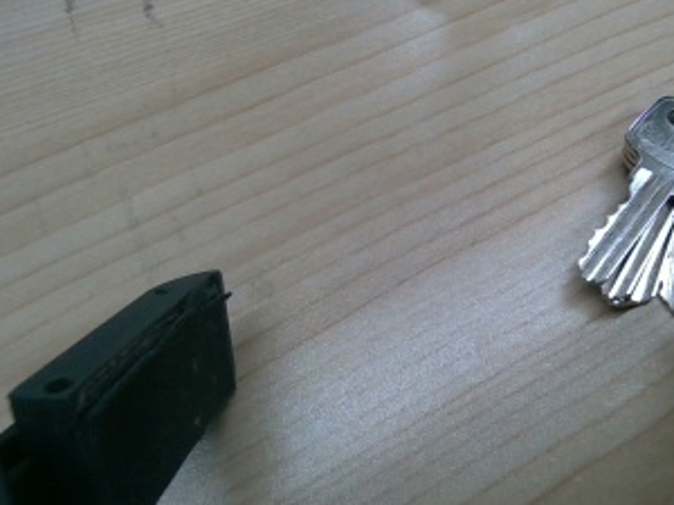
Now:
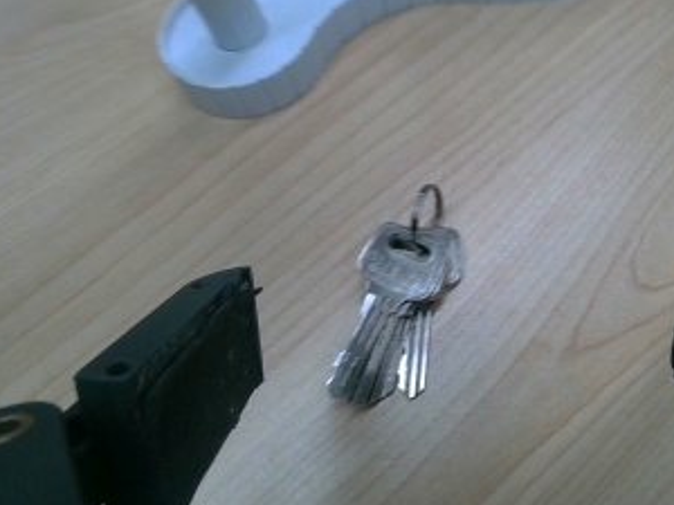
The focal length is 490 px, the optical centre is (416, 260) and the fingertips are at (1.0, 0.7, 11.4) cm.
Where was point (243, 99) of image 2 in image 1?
out of view
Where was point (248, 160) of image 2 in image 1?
[472, 14]
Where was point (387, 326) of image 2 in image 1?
[661, 212]
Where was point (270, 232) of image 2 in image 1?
[496, 91]
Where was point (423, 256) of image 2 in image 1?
out of view
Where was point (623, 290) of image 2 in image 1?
out of view
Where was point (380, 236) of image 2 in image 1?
[658, 109]
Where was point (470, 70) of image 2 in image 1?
out of view
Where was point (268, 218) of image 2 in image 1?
[494, 76]
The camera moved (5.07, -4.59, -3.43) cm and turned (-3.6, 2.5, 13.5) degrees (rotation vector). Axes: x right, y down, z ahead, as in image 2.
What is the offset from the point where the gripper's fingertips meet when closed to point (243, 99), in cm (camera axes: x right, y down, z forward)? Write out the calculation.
Same point in image 1: out of view, so can't triangulate
Depth by eye ≈ 17.0 cm
Right of the camera = (x - centre x) · depth / focal length = (243 - 416) · 17.0 / 490 = -6.0 cm
Down from the camera = (y - centre y) · depth / focal length = (99 - 260) · 17.0 / 490 = -5.6 cm
Offset = (right, down, depth) - fingertips = (-6.0, -5.6, 17.0) - (1.0, 0.7, 11.4) = (-7.0, -6.3, 5.6) cm
Would closing now pinch that exact spot? no
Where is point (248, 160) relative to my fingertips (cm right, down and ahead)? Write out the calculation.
Same point in image 1: (472, 14)
Lens distortion: small
With the camera's turn undone = (472, 14) rotated by (3.6, -2.5, -13.5) degrees = (388, -29)
Parallax in y = -29 - 160 = -189 px
Pixels from centre = -29 - 260 = -289 px
Depth = (focal length · move down - pixels from centre · move ahead) / parallax = (490 · (-4.59) - (-289) · (-3.43)) / (-189) = (-2249.1 - 991.27) / (-189) = -3240.37 / (-189) = 17.1 cm
Right of the camera = (x - centre x) · depth / focal length = (248 - 416) · 17.1 / 490 = -5.9 cm
Down from the camera = (y - centre y) · depth / focal length = (160 - 260) · 17.1 / 490 = -3.5 cm
Offset = (right, down, depth) - fingertips = (-5.9, -3.5, 17.1) - (1.0, 0.7, 11.4) = (-6.9, -4.2, 5.7) cm
Would closing now pinch that exact spot? no
